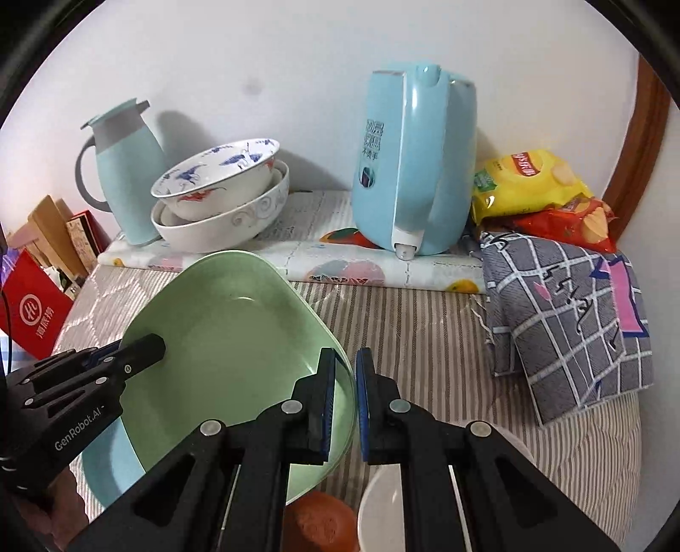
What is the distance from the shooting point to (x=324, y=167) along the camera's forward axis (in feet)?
1.249

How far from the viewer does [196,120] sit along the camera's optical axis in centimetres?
31.3

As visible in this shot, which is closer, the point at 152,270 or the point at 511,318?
the point at 511,318

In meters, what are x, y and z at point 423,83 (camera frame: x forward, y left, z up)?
(0.132, -0.054, 0.141)

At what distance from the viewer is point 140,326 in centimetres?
13.5

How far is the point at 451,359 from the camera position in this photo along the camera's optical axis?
0.224 m

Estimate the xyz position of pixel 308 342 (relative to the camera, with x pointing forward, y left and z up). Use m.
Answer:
(0.138, 0.020, -0.029)

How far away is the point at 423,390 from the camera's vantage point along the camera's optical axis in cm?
20.8

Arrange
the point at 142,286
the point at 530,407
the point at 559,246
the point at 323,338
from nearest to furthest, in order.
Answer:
the point at 323,338
the point at 530,407
the point at 559,246
the point at 142,286

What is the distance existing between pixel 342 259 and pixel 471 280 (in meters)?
0.136

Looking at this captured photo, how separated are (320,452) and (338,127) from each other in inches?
15.18

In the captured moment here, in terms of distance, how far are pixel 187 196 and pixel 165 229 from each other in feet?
0.159

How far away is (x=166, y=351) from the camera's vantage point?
0.480 ft

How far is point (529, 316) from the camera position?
0.176 m

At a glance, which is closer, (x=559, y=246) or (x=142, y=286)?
(x=559, y=246)

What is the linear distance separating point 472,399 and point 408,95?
0.823ft

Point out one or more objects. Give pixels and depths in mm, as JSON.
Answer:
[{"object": "white bowl", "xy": [383, 510], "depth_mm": 116}]

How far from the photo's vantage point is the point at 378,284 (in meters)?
0.264
